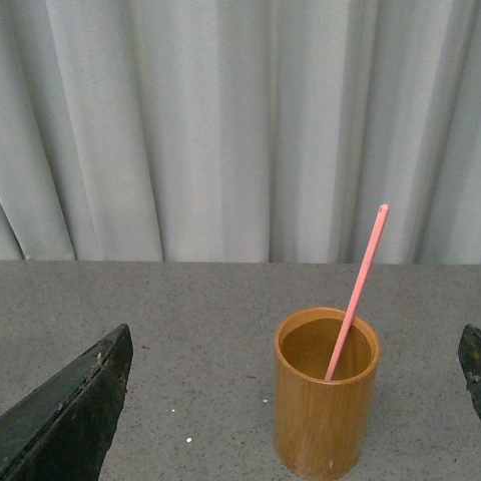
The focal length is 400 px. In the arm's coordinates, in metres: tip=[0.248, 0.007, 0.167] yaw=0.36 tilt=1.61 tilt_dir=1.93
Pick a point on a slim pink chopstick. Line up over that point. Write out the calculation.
Slim pink chopstick: at (382, 212)
Spot straight below the gripper: below the picture
Error right in the picture ≈ 0.078 m
Error up in the picture ≈ 0.177 m
Picture right, in the arm's axes = (cos(yaw), sin(yaw)) = (cos(0.36), sin(0.36)) = (0.936, 0.352)
Picture up, in the arm's axes = (-sin(yaw), cos(yaw)) = (-0.352, 0.936)
Move = error right × picture right + error up × picture up = 0.078 × (0.936, 0.352) + 0.177 × (-0.352, 0.936) = (0.011, 0.193) m
New position = tip + move = (0.248, 0.007) + (0.011, 0.193) = (0.259, 0.200) m
Distance to move = √(0.011² + 0.193²) = 0.193 m
Lined up before the move (within 0.02 m)? 0.193 ≥ 0.02, so no
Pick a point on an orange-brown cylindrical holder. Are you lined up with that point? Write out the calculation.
Orange-brown cylindrical holder: at (320, 415)
Spot straight below the gripper: below the picture
Error right in the picture ≈ 0.034 m
Error up in the picture ≈ 0.122 m
Picture right, in the arm's axes = (cos(yaw), sin(yaw)) = (cos(0.36), sin(0.36)) = (0.936, 0.352)
Picture up, in the arm's axes = (-sin(yaw), cos(yaw)) = (-0.352, 0.936)
Move = error right × picture right + error up × picture up = 0.034 × (0.936, 0.352) + 0.122 × (-0.352, 0.936) = (-0.011, 0.126) m
New position = tip + move = (0.248, 0.007) + (-0.011, 0.126) = (0.237, 0.133) m
Distance to move = √((-0.011)² + 0.126²) = 0.126 m
Lined up (within 0.02 m)? 0.126 ≥ 0.02, so no
